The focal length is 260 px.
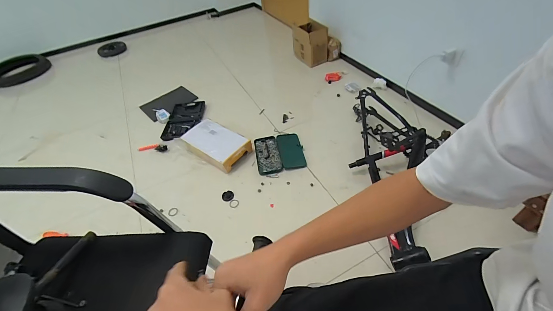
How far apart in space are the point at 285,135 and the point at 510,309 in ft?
3.836

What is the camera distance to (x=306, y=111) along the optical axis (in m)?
1.571

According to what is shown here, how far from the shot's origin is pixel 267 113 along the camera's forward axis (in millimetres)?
1552

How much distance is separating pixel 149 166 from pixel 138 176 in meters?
0.074

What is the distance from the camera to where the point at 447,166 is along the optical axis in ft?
1.008

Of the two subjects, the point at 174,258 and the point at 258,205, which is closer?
the point at 174,258

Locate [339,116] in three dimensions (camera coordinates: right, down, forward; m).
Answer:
(0.376, -0.233, 1.525)

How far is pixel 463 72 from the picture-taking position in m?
1.253

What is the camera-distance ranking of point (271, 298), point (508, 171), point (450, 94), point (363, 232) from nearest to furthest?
point (508, 171), point (271, 298), point (363, 232), point (450, 94)

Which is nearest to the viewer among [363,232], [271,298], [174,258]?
[271,298]

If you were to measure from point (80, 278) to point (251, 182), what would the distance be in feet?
2.525

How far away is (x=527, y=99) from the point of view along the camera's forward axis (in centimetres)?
23.3

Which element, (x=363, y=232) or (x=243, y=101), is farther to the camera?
(x=243, y=101)

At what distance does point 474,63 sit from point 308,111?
2.787 ft

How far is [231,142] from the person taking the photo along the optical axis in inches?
52.06

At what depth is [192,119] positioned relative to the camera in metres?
1.591

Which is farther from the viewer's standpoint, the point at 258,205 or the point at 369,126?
the point at 369,126

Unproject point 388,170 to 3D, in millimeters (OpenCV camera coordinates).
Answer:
(526, 72, 1203)

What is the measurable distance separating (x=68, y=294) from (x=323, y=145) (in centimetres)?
120.5

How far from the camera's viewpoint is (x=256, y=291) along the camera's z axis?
30.7 cm

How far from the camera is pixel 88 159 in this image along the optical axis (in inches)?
54.27

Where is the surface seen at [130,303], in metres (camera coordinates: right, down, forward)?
(-0.293, 0.296, 0.520)

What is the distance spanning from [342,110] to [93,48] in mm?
2183
